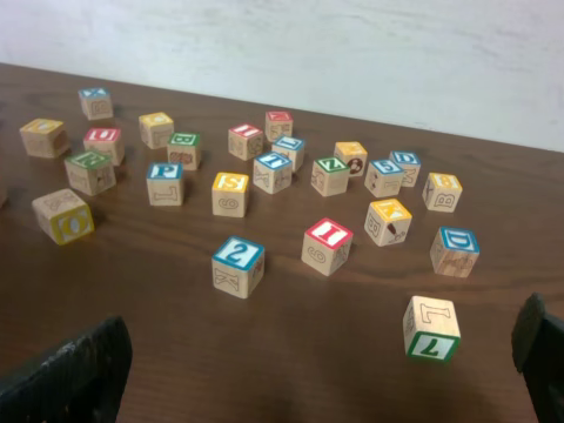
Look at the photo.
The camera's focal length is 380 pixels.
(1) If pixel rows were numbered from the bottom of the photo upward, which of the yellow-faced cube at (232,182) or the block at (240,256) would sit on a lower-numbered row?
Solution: the block
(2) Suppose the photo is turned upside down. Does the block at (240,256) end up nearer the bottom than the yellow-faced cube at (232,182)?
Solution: no
